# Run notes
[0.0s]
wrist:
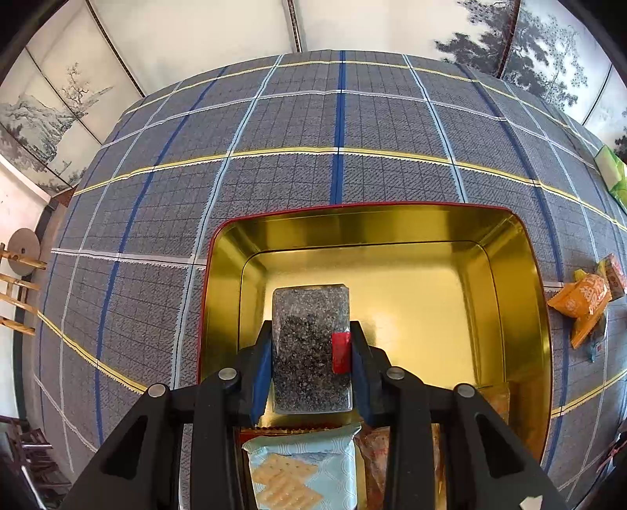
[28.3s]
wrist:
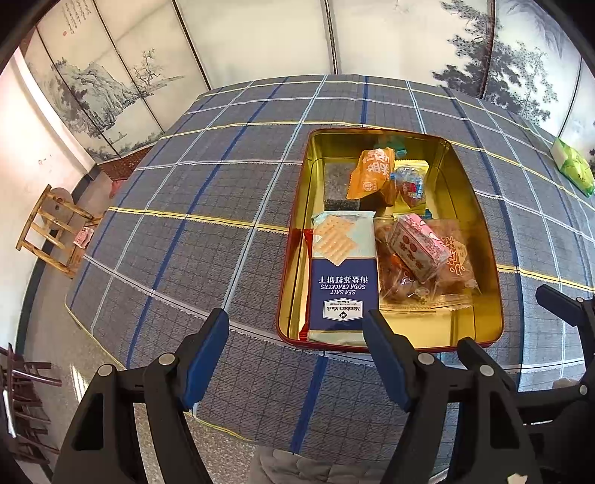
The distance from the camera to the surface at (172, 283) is 9.3 in.
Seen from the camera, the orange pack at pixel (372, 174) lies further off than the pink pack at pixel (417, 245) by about 2.0 in.
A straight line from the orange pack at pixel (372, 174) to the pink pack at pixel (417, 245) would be 3.4 in long.
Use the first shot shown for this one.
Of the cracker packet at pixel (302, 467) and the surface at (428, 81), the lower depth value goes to the cracker packet at pixel (302, 467).
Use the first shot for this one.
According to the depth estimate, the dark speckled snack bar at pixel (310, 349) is 4.1 in from the camera.
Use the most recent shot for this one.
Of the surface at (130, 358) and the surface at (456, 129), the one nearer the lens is the surface at (130, 358).
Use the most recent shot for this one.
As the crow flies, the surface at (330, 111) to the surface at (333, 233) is 11.3 in.
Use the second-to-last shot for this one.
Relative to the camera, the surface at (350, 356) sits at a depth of 4.0 in.
